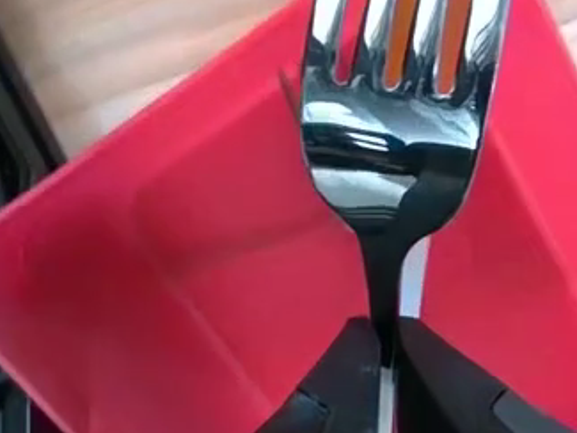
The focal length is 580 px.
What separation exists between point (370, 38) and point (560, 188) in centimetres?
10.2

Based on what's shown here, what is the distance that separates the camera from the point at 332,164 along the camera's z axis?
0.314 ft

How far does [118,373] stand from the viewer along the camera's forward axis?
15.7 cm

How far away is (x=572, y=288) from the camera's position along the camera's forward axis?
176mm

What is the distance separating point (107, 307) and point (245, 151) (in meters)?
0.06

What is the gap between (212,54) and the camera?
0.551ft

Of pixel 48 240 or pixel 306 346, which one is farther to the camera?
pixel 306 346

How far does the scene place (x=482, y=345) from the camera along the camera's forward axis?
0.19m

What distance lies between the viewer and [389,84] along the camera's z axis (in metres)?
0.09

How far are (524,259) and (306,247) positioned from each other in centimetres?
6.9

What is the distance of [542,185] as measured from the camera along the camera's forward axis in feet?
0.55

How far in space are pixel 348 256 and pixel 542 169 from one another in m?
0.06

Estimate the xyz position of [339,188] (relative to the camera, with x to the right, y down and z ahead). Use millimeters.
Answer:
(9, -5, 96)

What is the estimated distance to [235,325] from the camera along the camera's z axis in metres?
0.19

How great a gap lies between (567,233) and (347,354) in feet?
0.38

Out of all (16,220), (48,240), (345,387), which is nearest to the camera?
(345,387)

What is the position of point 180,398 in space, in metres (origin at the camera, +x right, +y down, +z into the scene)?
(-0.032, 0.055, 0.174)

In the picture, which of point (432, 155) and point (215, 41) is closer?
point (432, 155)

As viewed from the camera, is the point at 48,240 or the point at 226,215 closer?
the point at 48,240

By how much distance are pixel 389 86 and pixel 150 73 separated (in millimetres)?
98

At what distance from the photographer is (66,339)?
14.6 centimetres

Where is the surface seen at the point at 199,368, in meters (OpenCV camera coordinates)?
(-0.028, 0.049, 0.186)

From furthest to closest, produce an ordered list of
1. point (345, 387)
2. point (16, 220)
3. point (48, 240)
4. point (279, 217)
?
point (279, 217)
point (48, 240)
point (16, 220)
point (345, 387)
